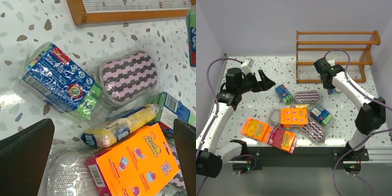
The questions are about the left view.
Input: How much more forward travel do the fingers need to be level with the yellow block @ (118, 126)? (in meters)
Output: Around 0.106 m
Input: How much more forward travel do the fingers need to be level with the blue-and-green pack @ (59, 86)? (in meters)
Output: Around 0.132 m
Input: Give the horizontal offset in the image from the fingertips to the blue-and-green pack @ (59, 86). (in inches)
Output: Left 3.5 in
